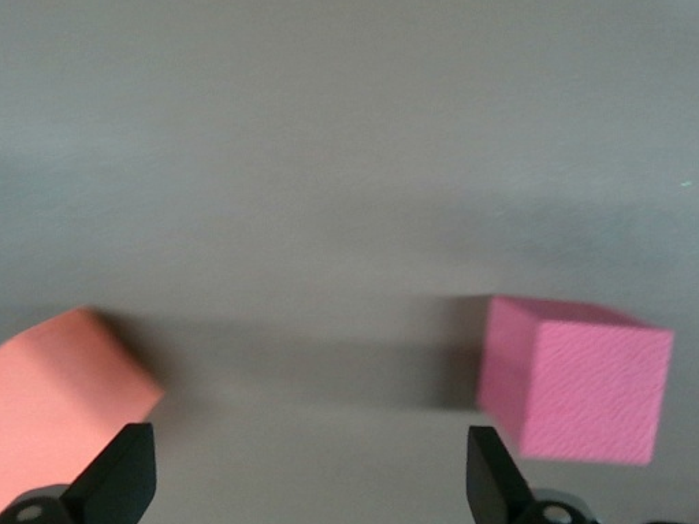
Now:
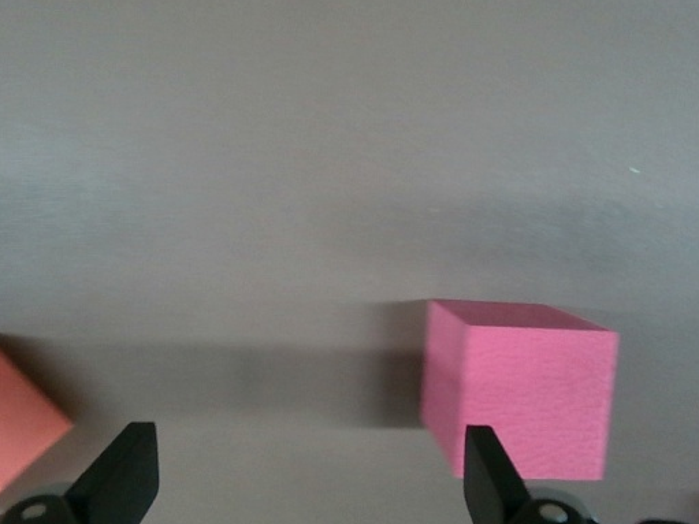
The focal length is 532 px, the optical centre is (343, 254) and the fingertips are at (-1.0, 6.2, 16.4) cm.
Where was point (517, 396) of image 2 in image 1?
[577, 386]
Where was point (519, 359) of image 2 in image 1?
[580, 353]
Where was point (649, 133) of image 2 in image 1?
out of view
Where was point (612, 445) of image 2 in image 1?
[660, 433]
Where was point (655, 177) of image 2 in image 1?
out of view
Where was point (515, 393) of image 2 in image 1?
[575, 384]
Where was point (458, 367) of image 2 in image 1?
[522, 358]
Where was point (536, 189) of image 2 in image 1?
[595, 197]
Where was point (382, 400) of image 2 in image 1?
[444, 385]
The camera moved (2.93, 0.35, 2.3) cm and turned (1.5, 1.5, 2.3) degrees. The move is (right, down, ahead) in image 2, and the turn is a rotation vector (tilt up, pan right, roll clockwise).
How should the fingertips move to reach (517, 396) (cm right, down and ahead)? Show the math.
Same point in image 1: (577, 386)
Lens distortion: small
With the camera's turn undone = (577, 386) rotated by (-1.5, -1.5, -2.3) degrees = (567, 390)
Disparity in x = 567 - 517 = 50 px
Pixels from centre = 567 - 343 = 224 px
Depth = (focal length * move right - pixels from centre * move ahead) / disparity = (532 * 2.93 - 224 * 2.3) / 50 = (1558.76 - 515.2) / 50 = 1043.56 / 50 = 20.9 cm
Right of the camera = (x - centre x) * depth / focal length = (517 - 343) * 20.9 / 532 = 6.8 cm
Down from the camera = (y - centre y) * depth / focal length = (396 - 254) * 20.9 / 532 = 5.6 cm
Offset = (right, down, depth) - fingertips = (6.8, 5.6, 20.9) - (-1.0, 6.2, 16.4) = (7.8, -0.6, 4.5) cm
Between the fingers? no
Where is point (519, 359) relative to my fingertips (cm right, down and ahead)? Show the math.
Same point in image 1: (580, 353)
Lens distortion: small
With the camera's turn undone = (580, 353) rotated by (-1.5, -1.5, -2.3) degrees = (569, 357)
Disparity in x = 569 - 519 = 50 px
Pixels from centre = 569 - 343 = 226 px
Depth = (focal length * move right - pixels from centre * move ahead) / disparity = (532 * 2.93 - 226 * 2.3) / 50 = (1558.76 - 519.8) / 50 = 1038.96 / 50 = 20.8 cm
Right of the camera = (x - centre x) * depth / focal length = (519 - 343) * 20.8 / 532 = 6.9 cm
Down from the camera = (y - centre y) * depth / focal length = (359 - 254) * 20.8 / 532 = 4.1 cm
Offset = (right, down, depth) - fingertips = (6.9, 4.1, 20.8) - (-1.0, 6.2, 16.4) = (7.9, -2.1, 4.4) cm
Between the fingers? no
